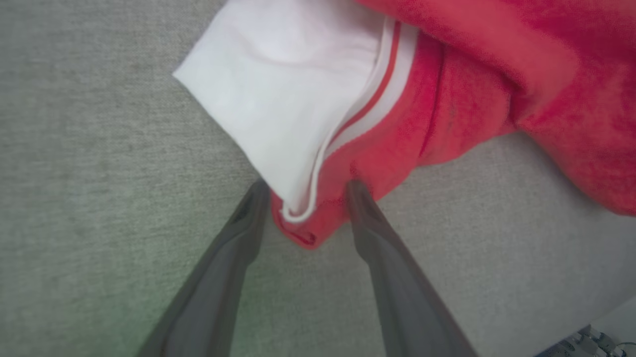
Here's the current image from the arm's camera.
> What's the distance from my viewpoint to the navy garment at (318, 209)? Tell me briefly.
I can't spot any navy garment.
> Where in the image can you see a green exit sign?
This image doesn't seem to have a green exit sign in it.
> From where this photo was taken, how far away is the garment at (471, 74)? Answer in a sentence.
The range from the camera to the garment at (471, 74) is 10.5 cm.
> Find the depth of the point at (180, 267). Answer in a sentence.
In camera coordinates, the point at (180, 267) has a depth of 9.2 cm.
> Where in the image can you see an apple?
I can't find the apple in this picture.
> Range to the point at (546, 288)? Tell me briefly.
The camera depth at the point at (546, 288) is 12.4 cm.
